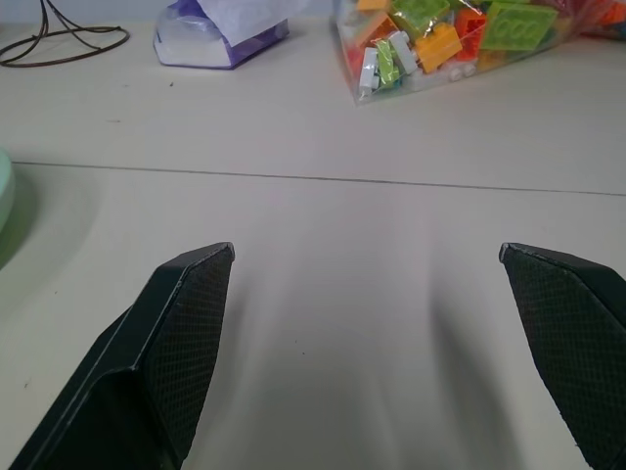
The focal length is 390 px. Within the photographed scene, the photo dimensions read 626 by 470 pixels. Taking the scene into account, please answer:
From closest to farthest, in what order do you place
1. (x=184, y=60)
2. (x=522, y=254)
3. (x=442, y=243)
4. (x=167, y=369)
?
(x=167, y=369) → (x=522, y=254) → (x=442, y=243) → (x=184, y=60)

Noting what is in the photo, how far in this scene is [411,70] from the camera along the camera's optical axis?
31.6cm

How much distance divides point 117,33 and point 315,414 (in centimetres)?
59.0

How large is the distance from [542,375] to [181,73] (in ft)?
1.349

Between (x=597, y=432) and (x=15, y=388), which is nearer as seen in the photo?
(x=597, y=432)

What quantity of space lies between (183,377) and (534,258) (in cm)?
7.9

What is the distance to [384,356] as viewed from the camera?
5.49 inches

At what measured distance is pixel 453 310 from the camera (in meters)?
0.152

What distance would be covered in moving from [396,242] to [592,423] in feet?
0.395

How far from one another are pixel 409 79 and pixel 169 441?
32.1cm

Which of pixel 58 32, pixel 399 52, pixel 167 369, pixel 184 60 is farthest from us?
pixel 58 32

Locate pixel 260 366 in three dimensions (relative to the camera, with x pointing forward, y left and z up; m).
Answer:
(0.138, 0.017, -0.047)

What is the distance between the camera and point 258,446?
0.116 m

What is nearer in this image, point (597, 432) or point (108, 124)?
point (597, 432)

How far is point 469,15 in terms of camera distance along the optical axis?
30.9cm

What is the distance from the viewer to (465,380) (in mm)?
131

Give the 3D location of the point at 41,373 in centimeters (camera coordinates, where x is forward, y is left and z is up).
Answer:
(13.8, 9.6, -5.0)

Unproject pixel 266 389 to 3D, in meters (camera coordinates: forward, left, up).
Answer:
(0.131, 0.014, -0.053)

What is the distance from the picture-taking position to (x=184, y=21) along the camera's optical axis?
0.369 meters

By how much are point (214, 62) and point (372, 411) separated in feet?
1.194

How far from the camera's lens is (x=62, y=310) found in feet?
0.523

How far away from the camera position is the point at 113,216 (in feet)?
0.687
